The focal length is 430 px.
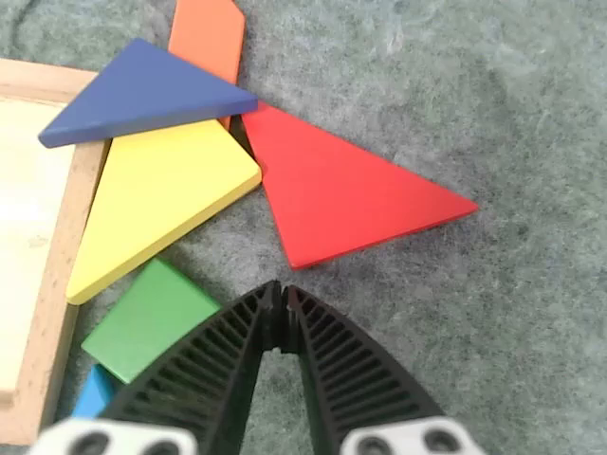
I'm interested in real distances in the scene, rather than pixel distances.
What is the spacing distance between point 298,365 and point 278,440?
0.076 ft

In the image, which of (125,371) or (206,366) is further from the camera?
(125,371)

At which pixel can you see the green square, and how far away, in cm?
[147,317], 13.4 cm

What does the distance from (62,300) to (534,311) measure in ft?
0.505

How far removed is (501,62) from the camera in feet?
0.546

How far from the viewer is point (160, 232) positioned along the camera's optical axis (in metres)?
0.133

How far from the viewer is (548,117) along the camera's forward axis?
16.2 cm

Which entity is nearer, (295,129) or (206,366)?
(206,366)

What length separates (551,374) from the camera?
0.468 ft

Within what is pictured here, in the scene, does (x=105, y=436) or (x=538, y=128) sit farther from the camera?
(x=538, y=128)

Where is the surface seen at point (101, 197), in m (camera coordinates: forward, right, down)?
(0.137, -0.062, -0.008)

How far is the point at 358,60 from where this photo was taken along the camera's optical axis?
0.165 meters

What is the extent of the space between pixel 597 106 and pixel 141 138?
0.168 meters

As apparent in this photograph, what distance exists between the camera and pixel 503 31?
16.9 centimetres

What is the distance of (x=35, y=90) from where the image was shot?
0.490 ft

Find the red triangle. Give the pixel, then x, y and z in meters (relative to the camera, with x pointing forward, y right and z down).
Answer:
(332, 190), at (0.146, 0.012, -0.011)

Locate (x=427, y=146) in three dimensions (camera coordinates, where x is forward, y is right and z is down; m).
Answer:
(0.159, 0.047, -0.028)

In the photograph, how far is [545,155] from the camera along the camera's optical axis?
15.9cm

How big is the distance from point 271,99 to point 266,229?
0.050 metres
